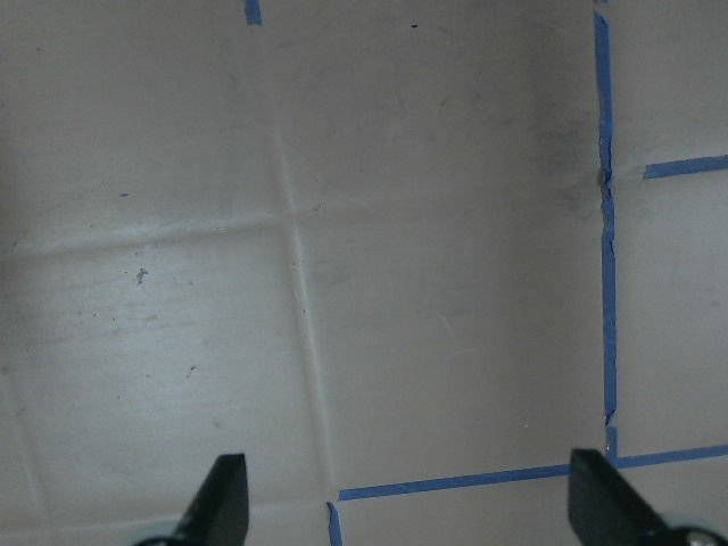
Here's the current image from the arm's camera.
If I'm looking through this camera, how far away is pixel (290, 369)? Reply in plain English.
That's 42.2 cm.
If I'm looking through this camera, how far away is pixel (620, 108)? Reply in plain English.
That's 38.1 cm.
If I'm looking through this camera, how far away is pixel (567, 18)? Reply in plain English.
That's 36.9 cm.
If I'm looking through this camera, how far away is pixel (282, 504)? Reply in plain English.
That's 44.8 cm.
